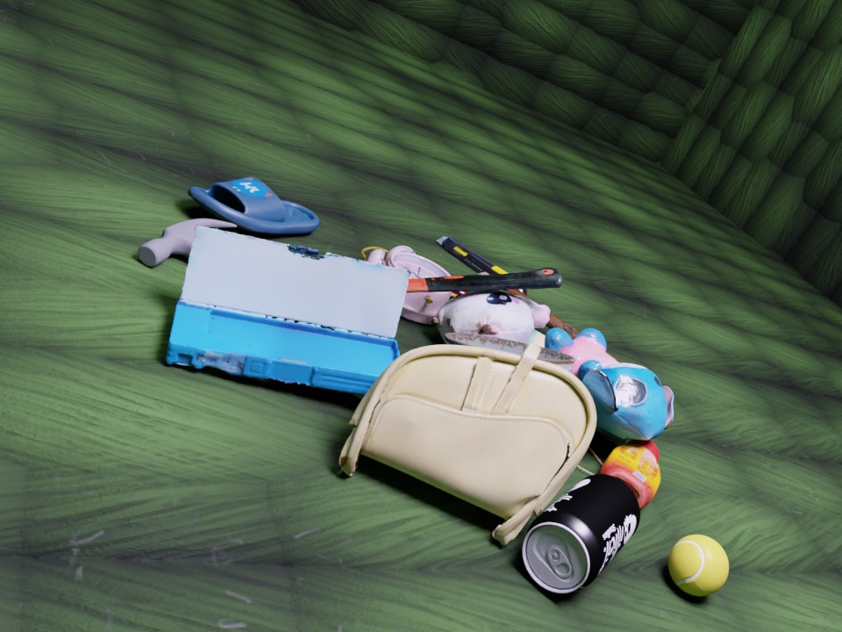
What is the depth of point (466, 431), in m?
0.77
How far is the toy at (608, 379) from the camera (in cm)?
105.4
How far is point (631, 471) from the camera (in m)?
1.00
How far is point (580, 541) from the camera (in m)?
0.79
